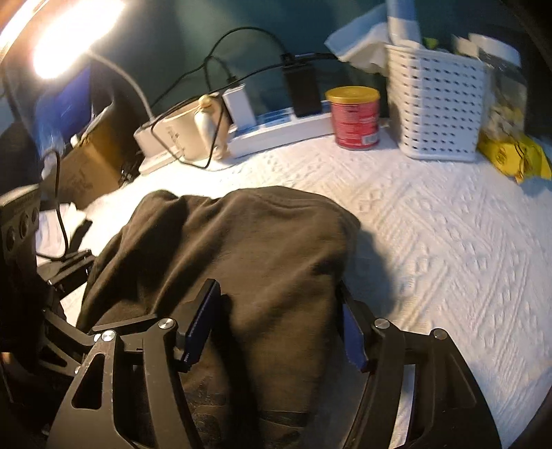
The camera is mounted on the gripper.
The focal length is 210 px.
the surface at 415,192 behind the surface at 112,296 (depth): 2.8 centimetres
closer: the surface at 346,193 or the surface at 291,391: the surface at 291,391
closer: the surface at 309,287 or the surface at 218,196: the surface at 309,287
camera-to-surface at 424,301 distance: 9.5 centimetres
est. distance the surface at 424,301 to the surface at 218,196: 20.5 centimetres
